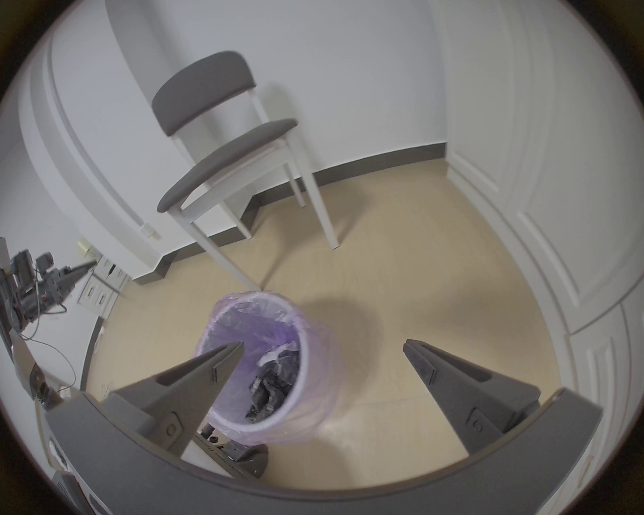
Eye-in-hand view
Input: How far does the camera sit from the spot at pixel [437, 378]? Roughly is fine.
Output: 61 mm
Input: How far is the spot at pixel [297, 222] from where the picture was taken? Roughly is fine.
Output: 816 mm
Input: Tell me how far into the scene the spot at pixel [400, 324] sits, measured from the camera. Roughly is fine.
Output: 408 mm
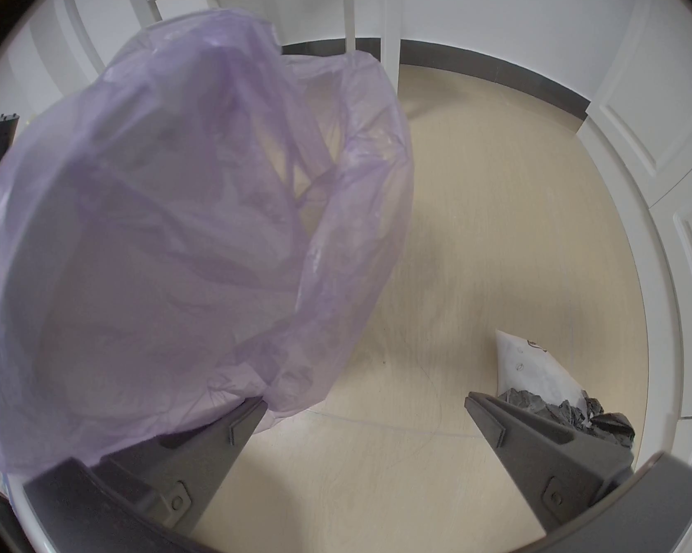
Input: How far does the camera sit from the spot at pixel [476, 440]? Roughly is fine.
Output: 171 mm
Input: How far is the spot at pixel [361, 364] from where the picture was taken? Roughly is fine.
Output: 222 mm
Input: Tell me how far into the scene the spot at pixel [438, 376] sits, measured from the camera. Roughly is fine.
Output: 206 mm
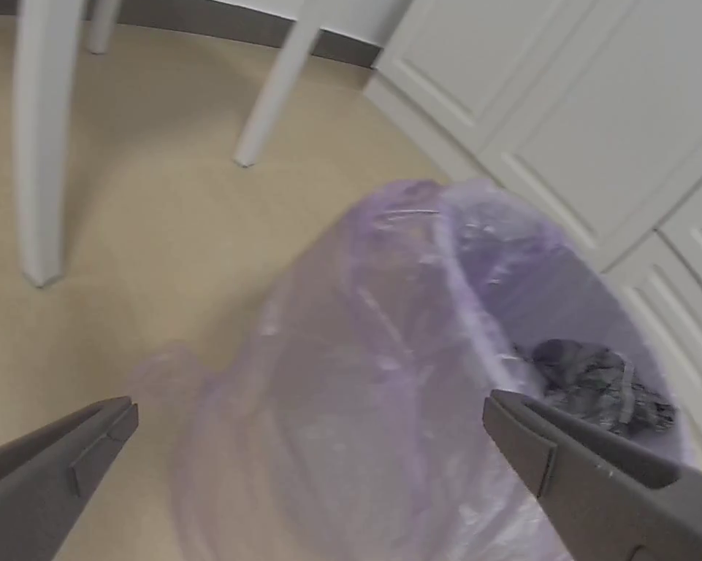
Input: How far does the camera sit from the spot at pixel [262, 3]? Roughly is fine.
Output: 779 mm
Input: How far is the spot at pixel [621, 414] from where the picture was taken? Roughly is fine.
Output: 216 mm
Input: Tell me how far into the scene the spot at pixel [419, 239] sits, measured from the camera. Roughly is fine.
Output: 159 mm
